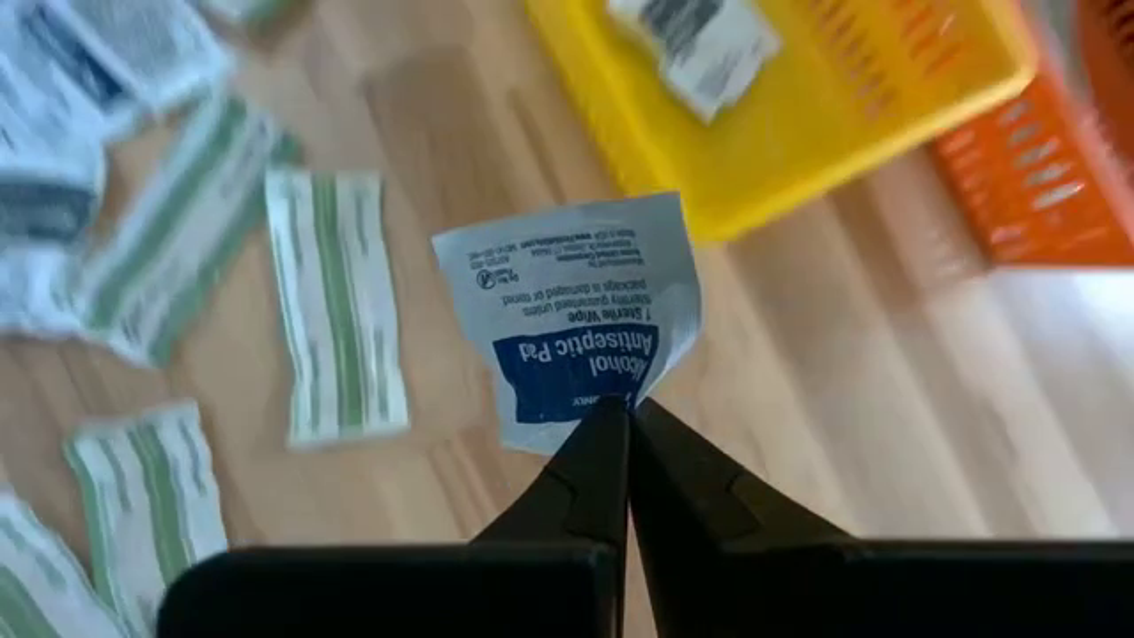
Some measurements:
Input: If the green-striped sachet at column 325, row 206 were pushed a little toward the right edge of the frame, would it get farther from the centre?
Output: no
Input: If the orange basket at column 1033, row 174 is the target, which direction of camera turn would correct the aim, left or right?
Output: right
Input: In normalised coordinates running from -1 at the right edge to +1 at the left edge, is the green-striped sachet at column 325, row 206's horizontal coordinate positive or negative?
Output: positive
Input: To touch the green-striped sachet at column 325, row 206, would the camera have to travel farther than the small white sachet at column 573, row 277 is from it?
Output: yes
